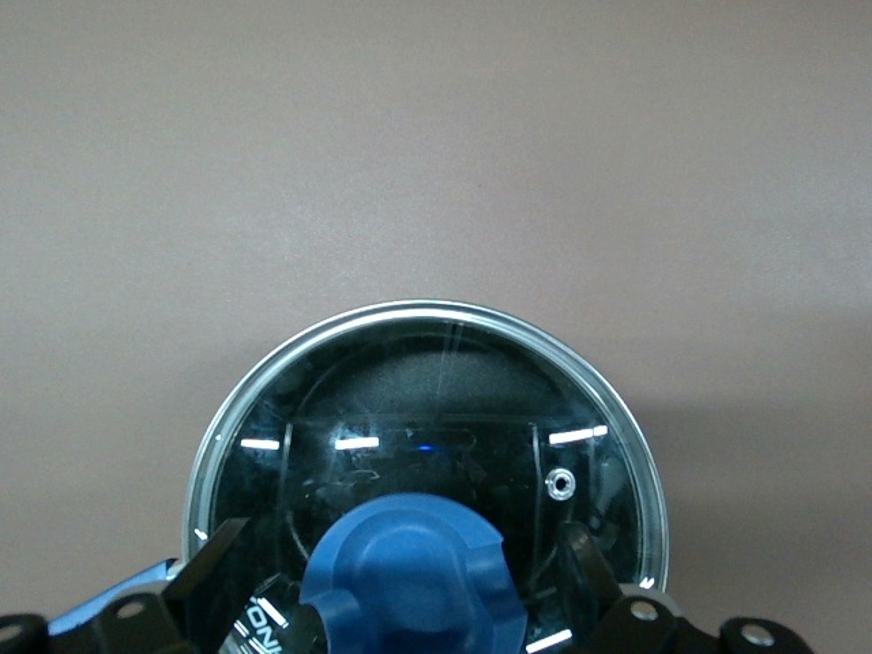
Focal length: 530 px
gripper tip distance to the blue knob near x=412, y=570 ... 2.6 cm.
